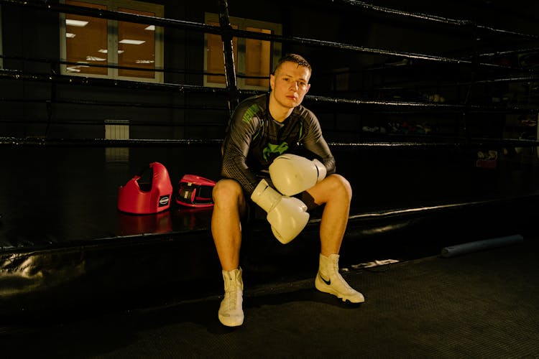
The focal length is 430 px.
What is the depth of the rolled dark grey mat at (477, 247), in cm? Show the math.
Endpoints: (440, 253), (523, 236)
True size ~ 40.2 cm
Apparent size = sqrt((523 - 440)**2 + (253 - 236)**2) = 85 px
Distance from the camera = focal length * true size / apparent size = 430 * 40.2 / 85 = 203.4 cm
